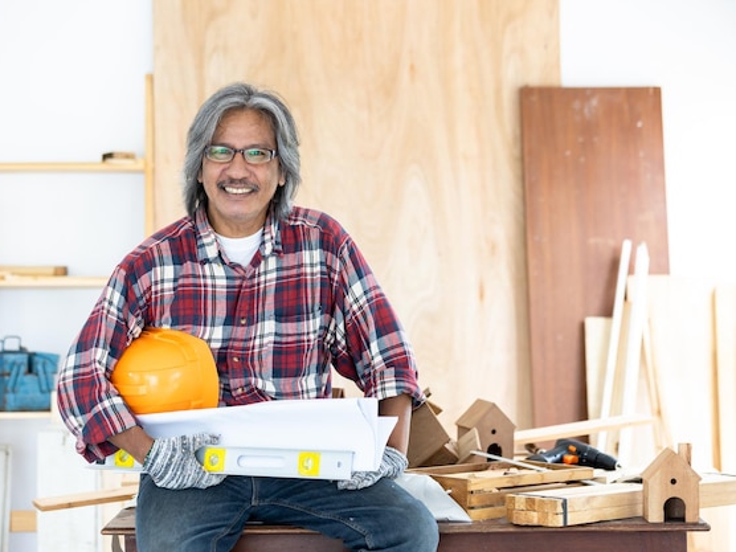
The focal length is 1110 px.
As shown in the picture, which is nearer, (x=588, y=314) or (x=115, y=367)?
(x=115, y=367)

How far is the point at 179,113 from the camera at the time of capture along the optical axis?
4865 millimetres

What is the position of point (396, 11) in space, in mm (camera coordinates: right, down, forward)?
(127, -1185, 4967)

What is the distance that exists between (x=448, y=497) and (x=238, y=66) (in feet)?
9.16

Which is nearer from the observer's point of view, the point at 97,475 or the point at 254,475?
the point at 254,475

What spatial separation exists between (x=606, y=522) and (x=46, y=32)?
354cm

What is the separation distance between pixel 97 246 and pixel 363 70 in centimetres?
143

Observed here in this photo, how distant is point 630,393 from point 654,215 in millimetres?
845

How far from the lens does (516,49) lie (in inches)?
197

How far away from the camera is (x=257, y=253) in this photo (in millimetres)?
2766

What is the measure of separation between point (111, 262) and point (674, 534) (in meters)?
3.12

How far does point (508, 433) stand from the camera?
10.8 feet

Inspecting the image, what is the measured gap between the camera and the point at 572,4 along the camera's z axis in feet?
16.7

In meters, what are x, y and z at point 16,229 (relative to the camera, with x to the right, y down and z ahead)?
(-1.57, -0.21, 4.94)

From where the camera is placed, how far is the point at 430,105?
16.3 feet

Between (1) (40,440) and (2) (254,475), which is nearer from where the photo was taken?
(2) (254,475)

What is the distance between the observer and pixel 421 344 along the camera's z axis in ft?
16.2

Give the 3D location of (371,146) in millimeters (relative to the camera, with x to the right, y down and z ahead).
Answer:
(15, -576, 4922)

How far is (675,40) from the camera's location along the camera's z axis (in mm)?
5115

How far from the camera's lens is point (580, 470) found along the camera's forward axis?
2.83 metres

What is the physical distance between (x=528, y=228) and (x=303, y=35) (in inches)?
51.8
